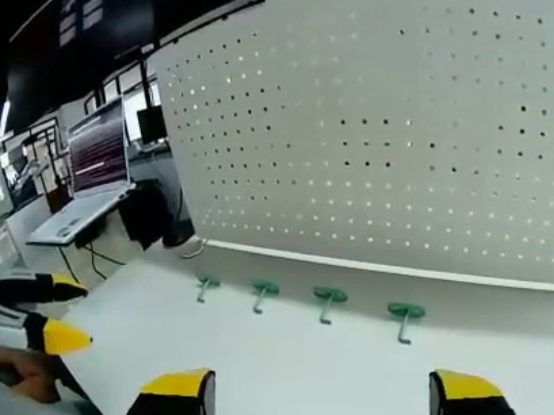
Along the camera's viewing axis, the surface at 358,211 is 0.357 metres out.
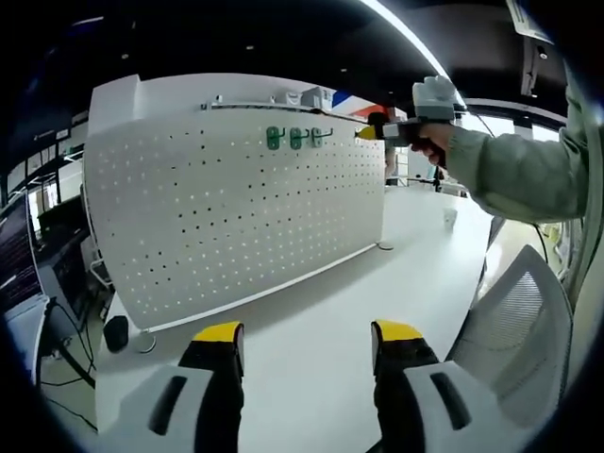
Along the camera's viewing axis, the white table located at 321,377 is 0.222 metres out.
